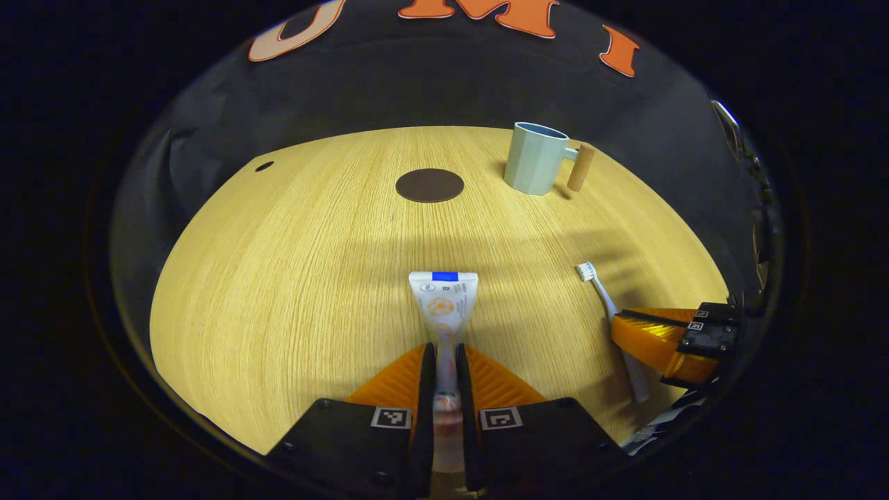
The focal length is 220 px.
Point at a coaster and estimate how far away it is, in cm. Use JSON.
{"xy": [429, 185], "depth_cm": 27.2}
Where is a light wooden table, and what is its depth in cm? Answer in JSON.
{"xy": [292, 264], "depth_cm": 18.7}
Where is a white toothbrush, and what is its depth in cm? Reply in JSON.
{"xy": [603, 294], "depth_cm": 16.6}
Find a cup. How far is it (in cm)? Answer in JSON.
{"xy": [535, 157], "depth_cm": 22.1}
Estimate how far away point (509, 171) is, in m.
0.27
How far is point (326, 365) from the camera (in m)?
0.13
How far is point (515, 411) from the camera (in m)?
0.06
